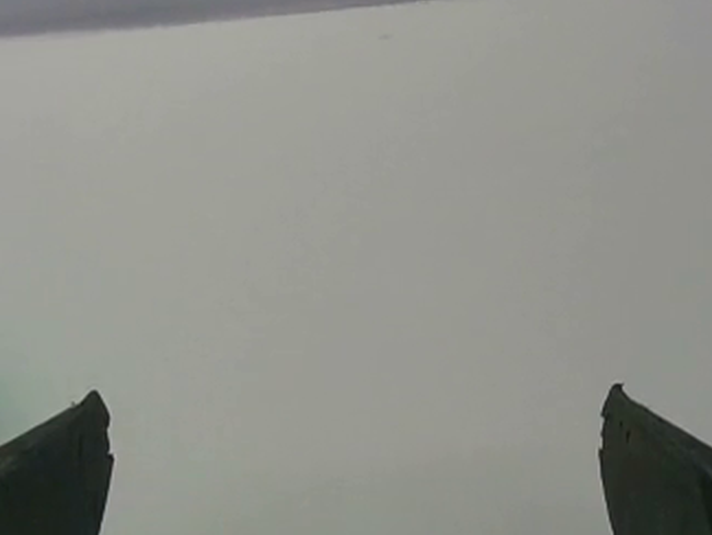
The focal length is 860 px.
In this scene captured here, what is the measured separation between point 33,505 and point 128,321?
337 mm

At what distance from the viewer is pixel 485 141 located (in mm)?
470

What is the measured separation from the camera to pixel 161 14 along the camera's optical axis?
602 mm

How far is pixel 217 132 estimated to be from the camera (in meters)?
0.517

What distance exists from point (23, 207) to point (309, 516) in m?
0.270

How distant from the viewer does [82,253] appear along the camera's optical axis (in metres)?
0.480

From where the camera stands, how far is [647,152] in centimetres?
44.3

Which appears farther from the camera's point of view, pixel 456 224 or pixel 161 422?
pixel 456 224

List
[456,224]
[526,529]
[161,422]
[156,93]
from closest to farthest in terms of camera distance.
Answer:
[526,529] < [161,422] < [456,224] < [156,93]

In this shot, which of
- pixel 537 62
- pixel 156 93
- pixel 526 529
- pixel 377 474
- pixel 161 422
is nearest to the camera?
pixel 526 529

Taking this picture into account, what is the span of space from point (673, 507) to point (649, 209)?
0.336 m

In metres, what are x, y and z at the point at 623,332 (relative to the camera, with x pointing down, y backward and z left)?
(0.029, -0.384, -0.121)

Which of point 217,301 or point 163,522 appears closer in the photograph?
point 163,522

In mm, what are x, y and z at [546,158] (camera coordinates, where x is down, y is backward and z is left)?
(-57, -455, -101)

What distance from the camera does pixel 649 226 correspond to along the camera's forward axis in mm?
416

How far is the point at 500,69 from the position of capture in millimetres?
502

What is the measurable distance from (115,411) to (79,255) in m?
0.106

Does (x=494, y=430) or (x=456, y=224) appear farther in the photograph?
(x=456, y=224)

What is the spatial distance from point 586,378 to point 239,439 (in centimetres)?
15.8

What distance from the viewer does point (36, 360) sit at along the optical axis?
0.441 m

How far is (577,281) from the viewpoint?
40.5 centimetres

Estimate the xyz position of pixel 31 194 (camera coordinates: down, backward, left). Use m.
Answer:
(-0.043, -0.516, 0.191)

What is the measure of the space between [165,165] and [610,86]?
25.7 cm
